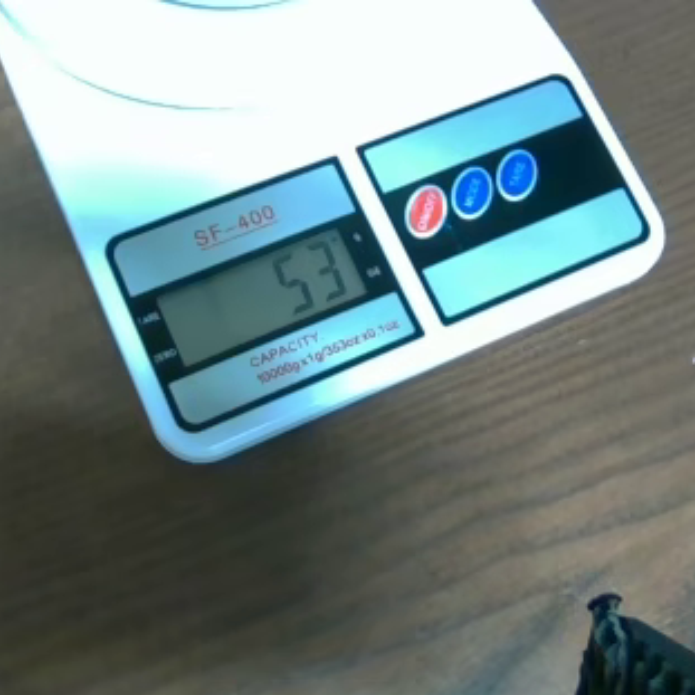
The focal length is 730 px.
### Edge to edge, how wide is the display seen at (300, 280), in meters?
0.020 meters

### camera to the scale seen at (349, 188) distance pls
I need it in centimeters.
19.7 centimeters

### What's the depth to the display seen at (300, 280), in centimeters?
19.1 centimeters

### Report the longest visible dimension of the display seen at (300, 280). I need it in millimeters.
51 millimeters

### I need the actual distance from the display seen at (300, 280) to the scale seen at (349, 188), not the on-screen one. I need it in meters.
0.030 meters

